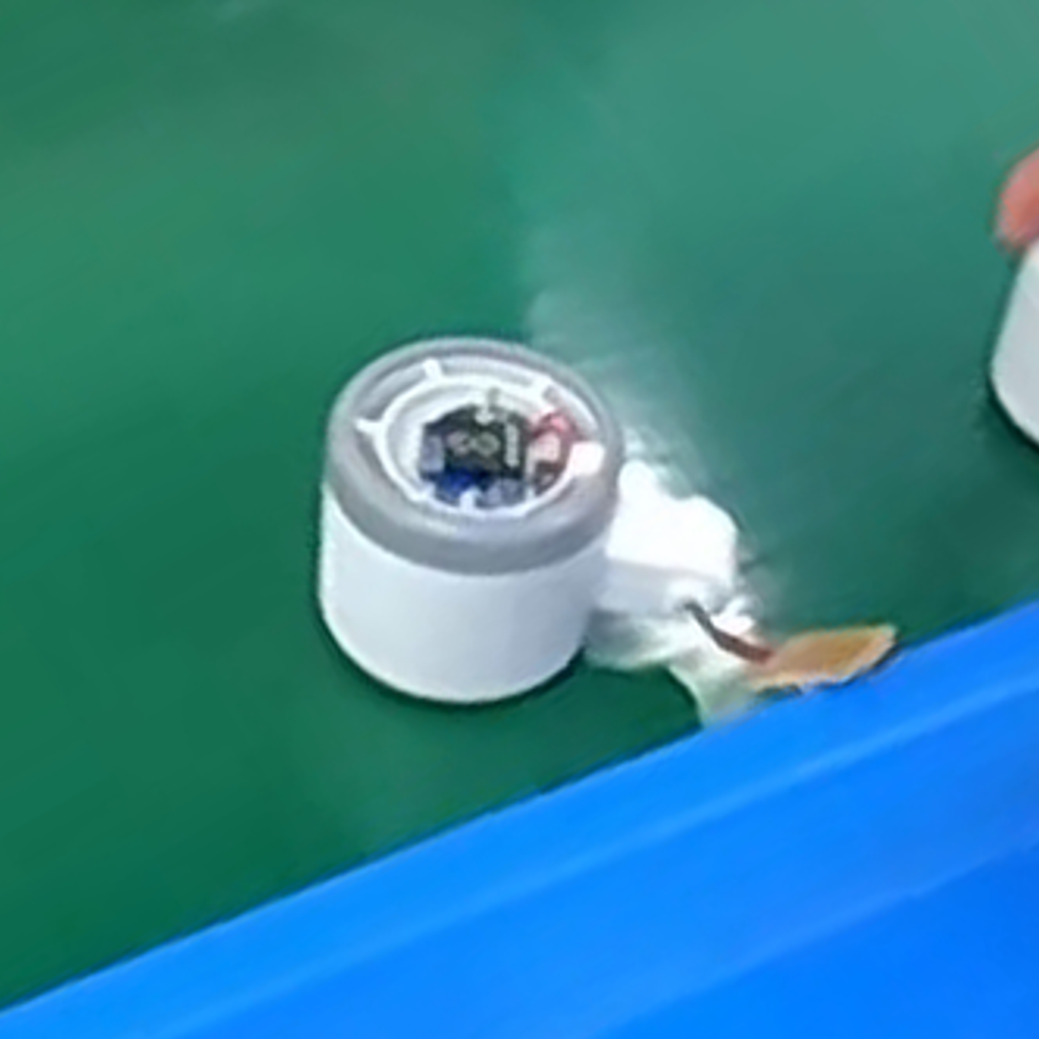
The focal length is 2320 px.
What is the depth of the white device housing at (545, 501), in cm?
48.2
